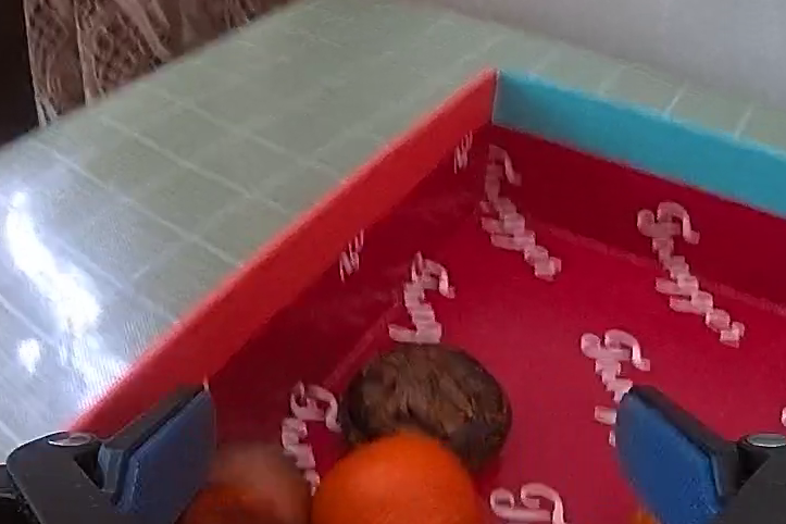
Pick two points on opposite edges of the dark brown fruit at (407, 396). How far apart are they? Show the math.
Actual size ~ 4.3 cm
Endpoints: (350, 383), (510, 419)
Apparent size = sqrt((510 - 350)**2 + (419 - 383)**2) = 164 px
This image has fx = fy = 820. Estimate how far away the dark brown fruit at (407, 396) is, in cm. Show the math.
Distance from the camera = focal length * actual size / apparent size = 820 * 4.3 / 164 = 21.5 cm
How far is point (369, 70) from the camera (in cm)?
42.2
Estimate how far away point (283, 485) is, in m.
0.174
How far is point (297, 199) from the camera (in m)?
0.317
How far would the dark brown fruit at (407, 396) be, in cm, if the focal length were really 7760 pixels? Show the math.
Distance from the camera = focal length * actual size / apparent size = 7760 * 4.3 / 164 = 203.5 cm
